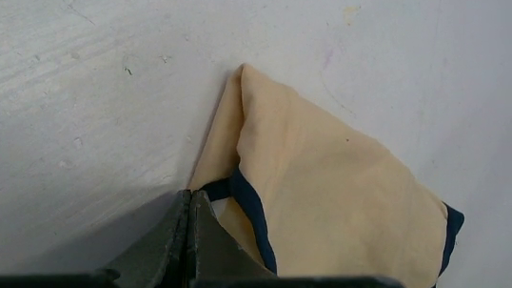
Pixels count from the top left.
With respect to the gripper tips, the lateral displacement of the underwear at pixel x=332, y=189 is 7.0 centimeters right.
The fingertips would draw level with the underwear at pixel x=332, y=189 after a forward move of 2.5 centimeters.
